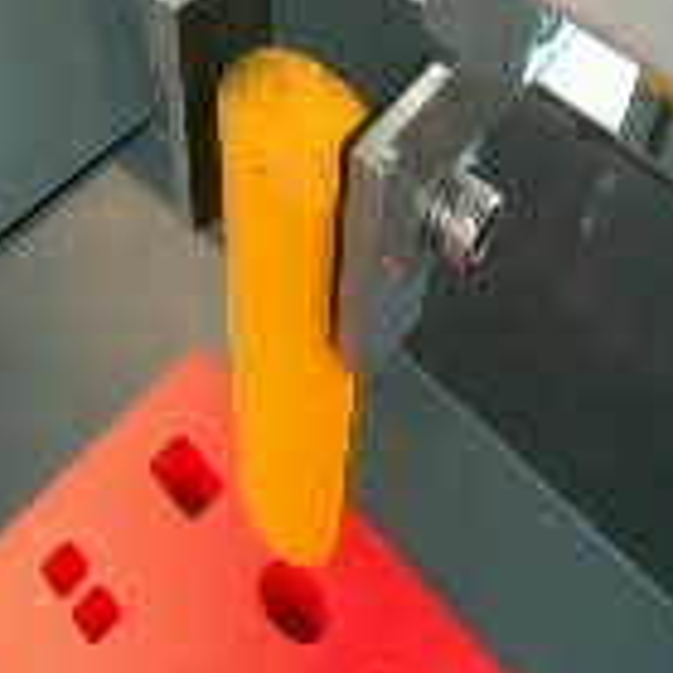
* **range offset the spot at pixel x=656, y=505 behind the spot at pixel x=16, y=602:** 8.3 cm
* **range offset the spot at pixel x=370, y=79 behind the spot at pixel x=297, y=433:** 28.4 cm
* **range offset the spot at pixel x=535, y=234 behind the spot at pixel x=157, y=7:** 28.1 cm
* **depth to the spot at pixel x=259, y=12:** 14.6 cm
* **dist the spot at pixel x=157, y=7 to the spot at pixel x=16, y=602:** 27.4 cm
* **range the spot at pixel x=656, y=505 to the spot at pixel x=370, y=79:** 23.8 cm
